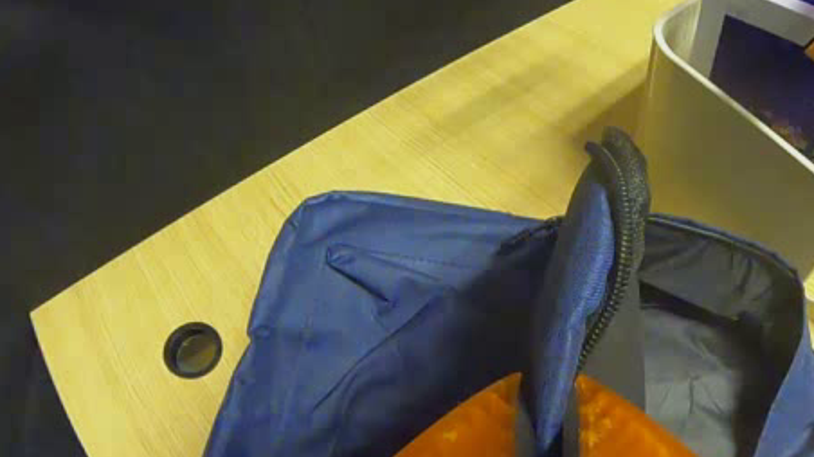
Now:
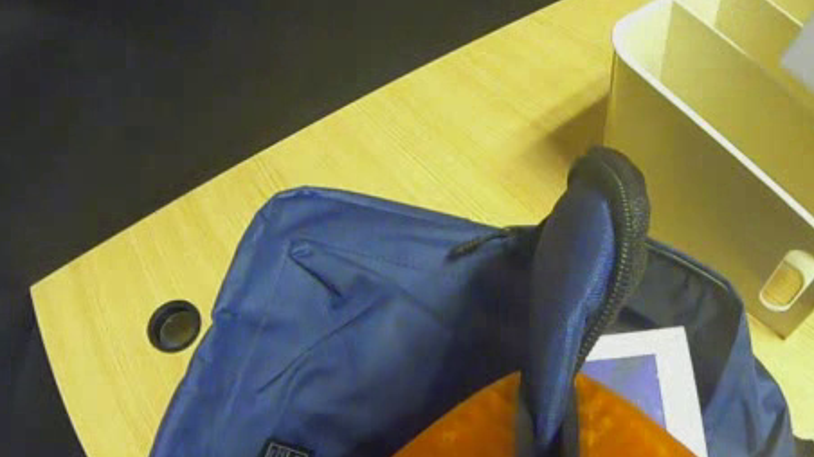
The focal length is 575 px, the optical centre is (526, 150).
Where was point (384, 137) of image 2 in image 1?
[400, 144]
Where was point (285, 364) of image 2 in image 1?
[337, 377]
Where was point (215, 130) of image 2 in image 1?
[227, 139]
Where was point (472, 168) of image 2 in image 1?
[492, 171]
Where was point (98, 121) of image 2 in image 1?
[105, 130]
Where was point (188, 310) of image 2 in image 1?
[205, 332]
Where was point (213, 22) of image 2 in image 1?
[229, 22]
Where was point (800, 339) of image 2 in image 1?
out of view
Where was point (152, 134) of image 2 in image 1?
[161, 143]
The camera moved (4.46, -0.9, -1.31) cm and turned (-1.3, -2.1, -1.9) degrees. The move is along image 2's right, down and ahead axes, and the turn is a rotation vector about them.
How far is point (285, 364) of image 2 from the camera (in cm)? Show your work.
In image 1: (337, 377)
Lens distortion: too large to triangulate
Depth ≈ 29.4 cm
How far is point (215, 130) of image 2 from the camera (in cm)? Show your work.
In image 1: (227, 139)
Lens distortion: too large to triangulate
Depth ≈ 48.2 cm
